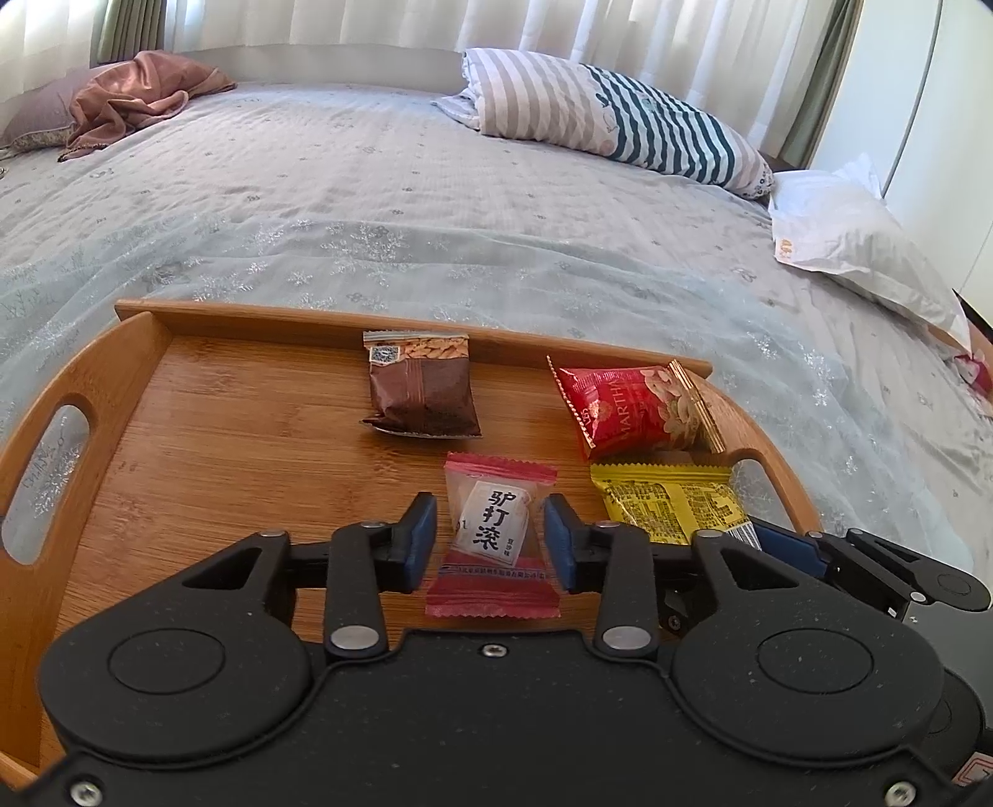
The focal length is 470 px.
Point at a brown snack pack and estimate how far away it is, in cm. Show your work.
Location: (422, 387)
Edges: (370, 384), (470, 384)
Span in the image = 470 - 370 = 100 px
Actual span ≈ 4.7 cm
Distance = focal length · actual span / span in the image = 470 · 4.7 / 100 = 22.1 cm
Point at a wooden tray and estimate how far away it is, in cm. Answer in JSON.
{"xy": [205, 428], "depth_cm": 18.2}
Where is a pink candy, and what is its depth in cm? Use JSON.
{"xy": [493, 533], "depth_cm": 15.6}
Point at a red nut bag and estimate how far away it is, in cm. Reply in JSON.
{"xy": [632, 404], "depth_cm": 21.4}
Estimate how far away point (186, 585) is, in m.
0.067
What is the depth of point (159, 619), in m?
0.053
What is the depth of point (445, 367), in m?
0.222
